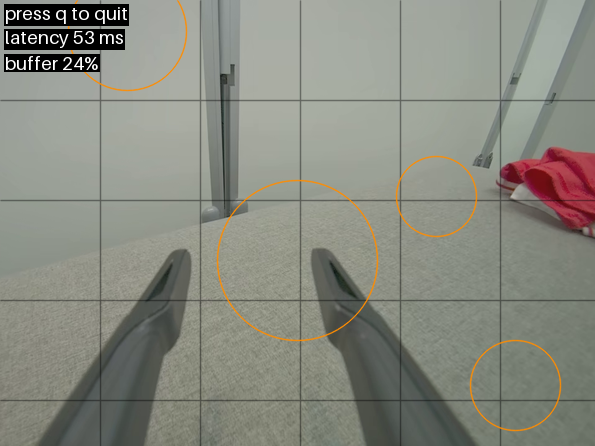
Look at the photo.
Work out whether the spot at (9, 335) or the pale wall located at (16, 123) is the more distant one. The pale wall located at (16, 123)
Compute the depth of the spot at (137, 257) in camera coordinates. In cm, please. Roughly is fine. 25 cm
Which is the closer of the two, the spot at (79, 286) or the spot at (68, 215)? The spot at (79, 286)
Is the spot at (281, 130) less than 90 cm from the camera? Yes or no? Yes
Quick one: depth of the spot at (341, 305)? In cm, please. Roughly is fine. 8 cm
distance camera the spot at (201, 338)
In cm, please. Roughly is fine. 17 cm
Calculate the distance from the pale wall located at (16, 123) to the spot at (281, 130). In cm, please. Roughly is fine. 46 cm
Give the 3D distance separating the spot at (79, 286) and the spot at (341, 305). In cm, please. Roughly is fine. 22 cm
